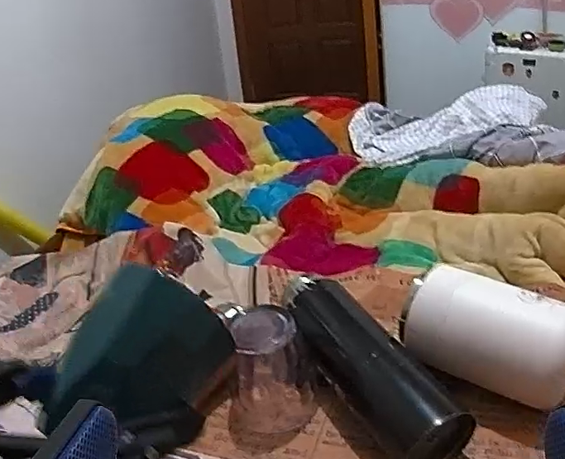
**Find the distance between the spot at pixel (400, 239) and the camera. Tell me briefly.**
It's roughly 0.76 m from the lens.

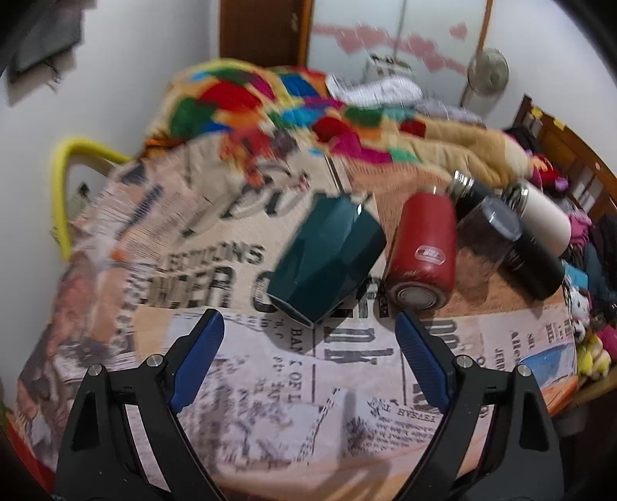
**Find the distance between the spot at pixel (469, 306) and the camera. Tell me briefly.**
It's roughly 0.20 m from the lens.

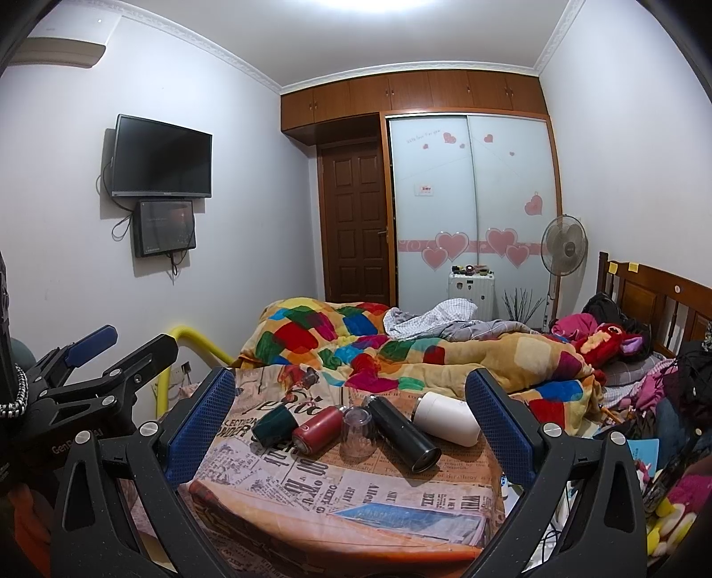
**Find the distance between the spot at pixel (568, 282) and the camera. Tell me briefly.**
It's roughly 1.71 m from the lens.

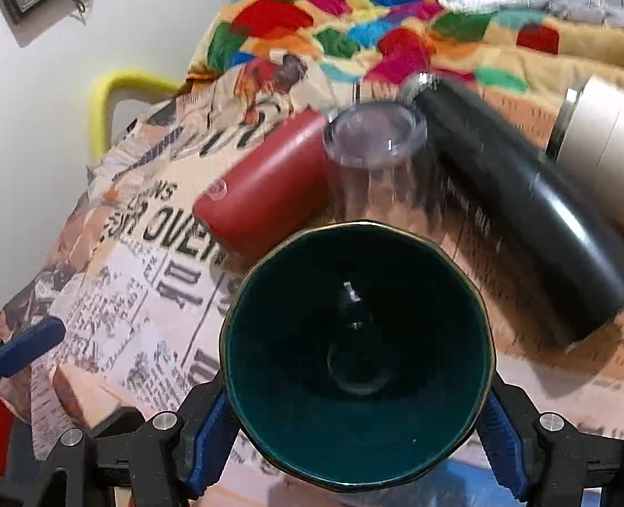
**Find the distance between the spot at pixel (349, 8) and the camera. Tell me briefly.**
It's roughly 0.67 m from the lens.

